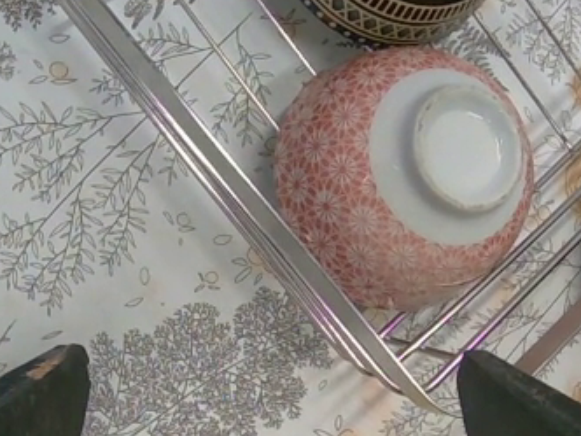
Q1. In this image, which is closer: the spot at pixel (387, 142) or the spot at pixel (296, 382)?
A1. The spot at pixel (387, 142).

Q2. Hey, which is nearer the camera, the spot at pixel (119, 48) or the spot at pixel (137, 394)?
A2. The spot at pixel (119, 48).

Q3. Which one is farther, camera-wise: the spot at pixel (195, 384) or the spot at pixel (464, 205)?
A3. The spot at pixel (195, 384).

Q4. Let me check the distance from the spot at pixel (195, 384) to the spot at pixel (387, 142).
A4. 13.3 cm.

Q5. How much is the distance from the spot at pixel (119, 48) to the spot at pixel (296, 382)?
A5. 17.3 cm.

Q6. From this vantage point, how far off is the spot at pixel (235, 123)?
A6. 32.1 cm.

